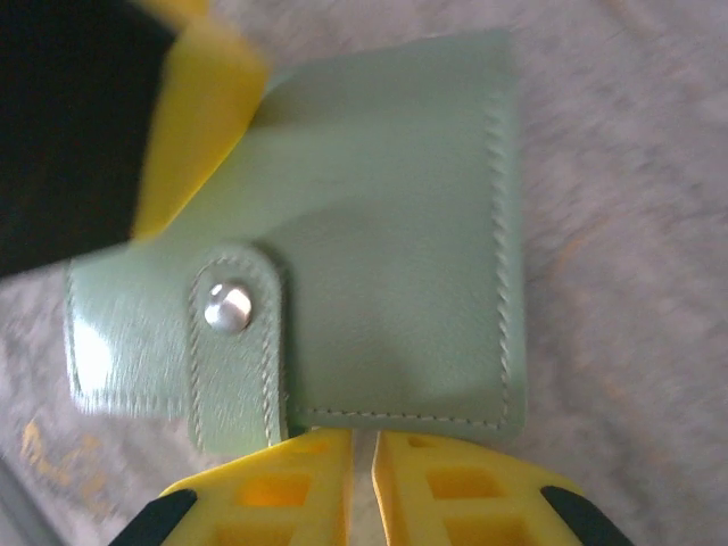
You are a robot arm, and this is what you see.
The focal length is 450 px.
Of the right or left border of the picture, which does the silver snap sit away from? right
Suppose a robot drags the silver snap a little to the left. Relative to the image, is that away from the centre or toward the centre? away from the centre
